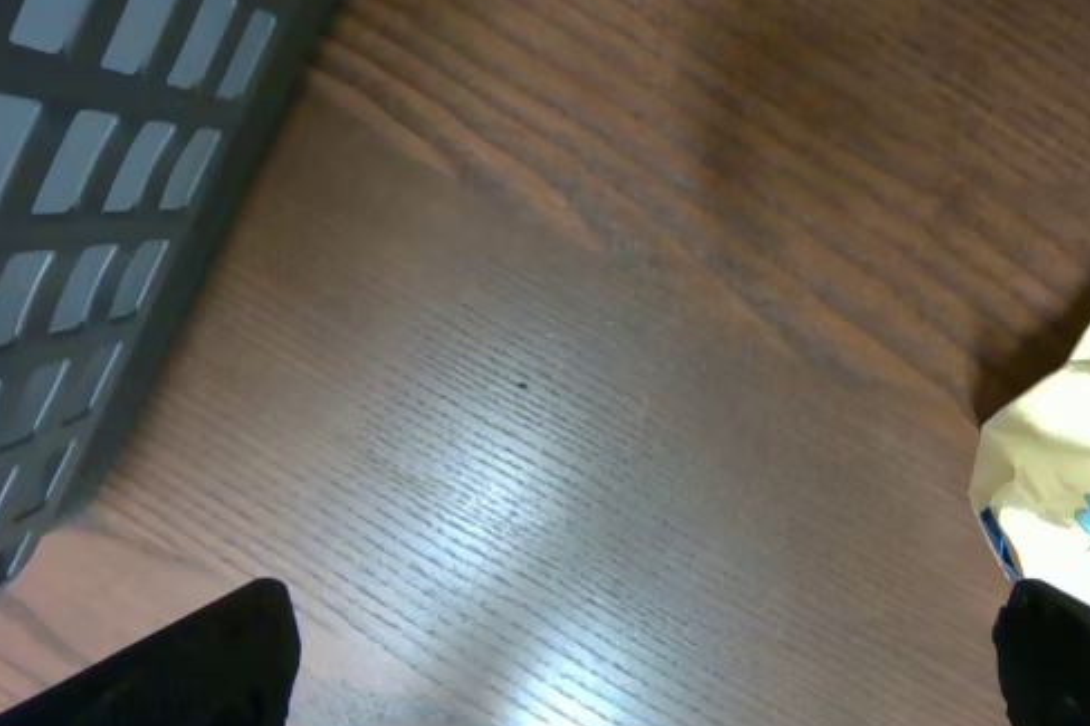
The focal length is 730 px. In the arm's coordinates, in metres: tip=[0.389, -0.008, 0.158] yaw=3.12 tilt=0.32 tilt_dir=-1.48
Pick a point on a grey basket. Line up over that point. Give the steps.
Grey basket: at (110, 72)
Going straight down, the gripper lands at: (654, 399)
Gap right in the picture ~ -0.116 m
Gap up in the picture ~ 0.086 m
Picture right, in the arm's axes = (cos(yaw), sin(yaw)) = (cos(3.12), sin(3.12)) = (-1.000, 0.022)
Picture up, in the arm's axes = (-sin(yaw), cos(yaw)) = (-0.022, -1.000)
Move = gap right * picture right + gap up * picture up = -0.116 * (-1.000, 0.022) + 0.086 * (-0.022, -1.000) = (0.114, -0.089) m
New position = tip + move = (0.389, -0.008) + (0.114, -0.089) = (0.503, -0.097) m
Length of the move = sqrt(0.114**2 + (-0.089)**2) = 0.145 m
Lined up already (within 0.02 m)? 0.145 >= 0.02, so no
